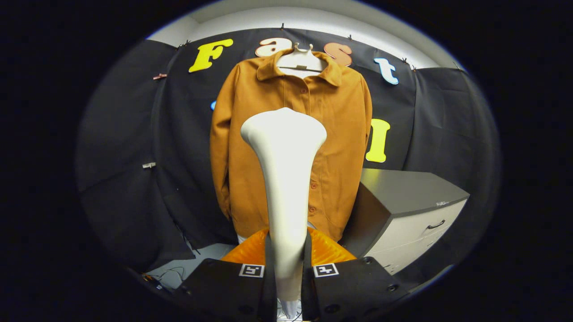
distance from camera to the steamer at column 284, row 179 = 10.8 cm
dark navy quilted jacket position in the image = not visible
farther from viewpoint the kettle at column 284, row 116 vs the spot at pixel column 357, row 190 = no kettle in view
